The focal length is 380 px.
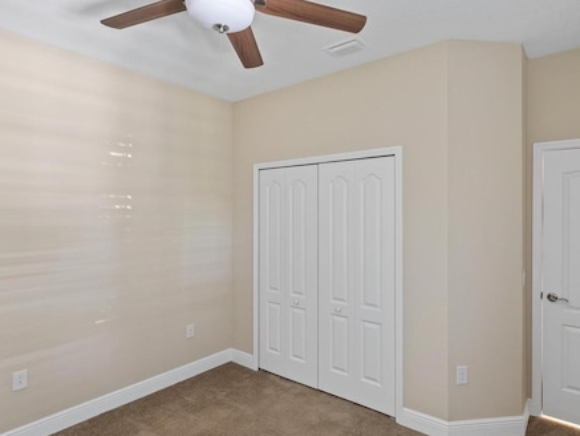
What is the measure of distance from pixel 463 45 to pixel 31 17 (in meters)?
2.75

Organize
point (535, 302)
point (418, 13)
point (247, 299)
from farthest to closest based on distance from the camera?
1. point (247, 299)
2. point (535, 302)
3. point (418, 13)

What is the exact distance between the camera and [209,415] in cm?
289

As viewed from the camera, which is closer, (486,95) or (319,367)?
(486,95)

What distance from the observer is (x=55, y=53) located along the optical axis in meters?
2.82

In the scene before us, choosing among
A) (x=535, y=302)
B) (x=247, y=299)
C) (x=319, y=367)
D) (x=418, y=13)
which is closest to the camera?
(x=418, y=13)

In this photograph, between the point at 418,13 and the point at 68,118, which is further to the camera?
the point at 68,118

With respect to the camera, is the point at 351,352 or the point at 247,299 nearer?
the point at 351,352

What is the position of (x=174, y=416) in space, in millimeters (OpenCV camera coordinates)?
(-862, 1499, 2894)

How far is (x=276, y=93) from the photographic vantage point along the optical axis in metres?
3.65

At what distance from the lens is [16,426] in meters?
2.58

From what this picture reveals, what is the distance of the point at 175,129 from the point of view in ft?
11.7

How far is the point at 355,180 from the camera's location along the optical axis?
120 inches

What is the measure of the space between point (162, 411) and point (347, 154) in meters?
2.48

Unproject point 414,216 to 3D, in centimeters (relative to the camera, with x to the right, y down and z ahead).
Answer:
(90, -1, 271)

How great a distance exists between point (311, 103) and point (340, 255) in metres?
1.35

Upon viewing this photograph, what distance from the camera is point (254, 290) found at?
3.79 meters

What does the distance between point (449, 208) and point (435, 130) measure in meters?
0.54

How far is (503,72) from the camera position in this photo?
8.37 ft

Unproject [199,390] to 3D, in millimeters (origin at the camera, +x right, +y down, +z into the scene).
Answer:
(-772, 1491, 3317)

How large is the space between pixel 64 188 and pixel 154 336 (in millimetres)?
1414

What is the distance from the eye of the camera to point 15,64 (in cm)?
264

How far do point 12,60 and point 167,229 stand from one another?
5.18ft
